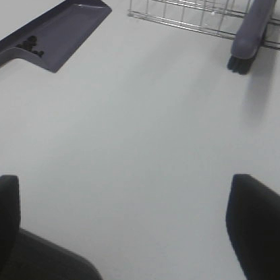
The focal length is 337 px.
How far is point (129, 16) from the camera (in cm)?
69.8
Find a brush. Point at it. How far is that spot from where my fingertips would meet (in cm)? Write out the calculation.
Where the fingertips would meet: pixel (124, 198), depth ~ 12.0 cm
Brush: pixel (254, 17), depth ~ 46.6 cm
Forward = object depth - fingertip depth = 46.6 - 12.0 = 34.6 cm
Right of the fingertips ~ 17.9 cm
Down from the fingertips ~ -15.8 cm
Straight-line distance = sqrt(forward**2 + right**2 + down**2) = sqrt(34.6**2 + 17.9**2 + (-15.8)**2) = 42.0 cm
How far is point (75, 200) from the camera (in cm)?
40.7
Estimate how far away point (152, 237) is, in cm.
37.3
